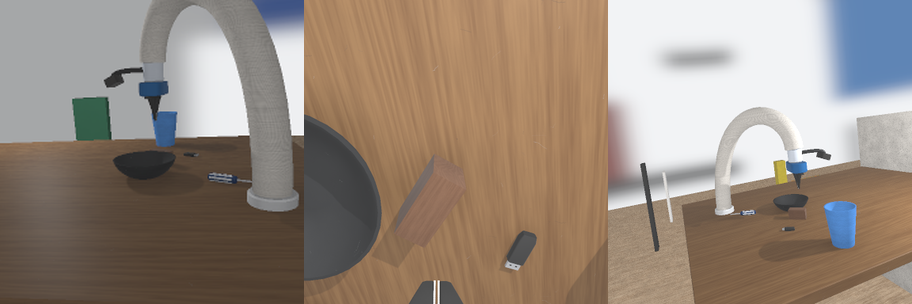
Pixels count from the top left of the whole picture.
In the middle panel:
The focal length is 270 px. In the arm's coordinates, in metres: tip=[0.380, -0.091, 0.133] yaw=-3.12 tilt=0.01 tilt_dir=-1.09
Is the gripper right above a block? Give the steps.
Block: at (430, 201)
Spot straight below the gripper: (438, 197)
Gap right in the picture ~ -0.005 m
Gap up in the picture ~ -0.004 m
Picture right, in the arm's axes = (cos(yaw), sin(yaw)) = (cos(-3.12), sin(-3.12)) = (-1.000, -0.022)
Picture up, in the arm's axes = (-sin(yaw), cos(yaw)) = (0.022, -1.000)
Move = gap right * picture right + gap up * picture up = -0.005 * (-1.000, -0.022) + (-0.004) * (0.022, -1.000) = (0.005, 0.004) m
Goal = tip + move = (0.380, -0.091) + (0.005, 0.004) = (0.385, -0.087) m
Length of the move = sqrt(0.005**2 + 0.004**2) = 0.006 m
Lined up (within 0.02 m)? 0.006 < 0.02, so yes
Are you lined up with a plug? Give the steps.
Plug: at (521, 249)
Spot straight below the gripper: (438, 197)
Gap right in the picture ~ 0.081 m
Gap up in the picture ~ -0.075 m
Picture right, in the arm's axes = (cos(yaw), sin(yaw)) = (cos(-3.12), sin(-3.12)) = (-1.000, -0.022)
Picture up, in the arm's axes = (-sin(yaw), cos(yaw)) = (0.022, -1.000)
Move = gap right * picture right + gap up * picture up = 0.081 * (-1.000, -0.022) + (-0.075) * (0.022, -1.000) = (-0.083, 0.073) m
Goal = tip + move = (0.380, -0.091) + (-0.083, 0.073) = (0.297, -0.018) m
Length of the move = sqrt((-0.083)**2 + 0.073**2) = 0.111 m
Lined up (within 0.02 m)? 0.111 >= 0.02, so no
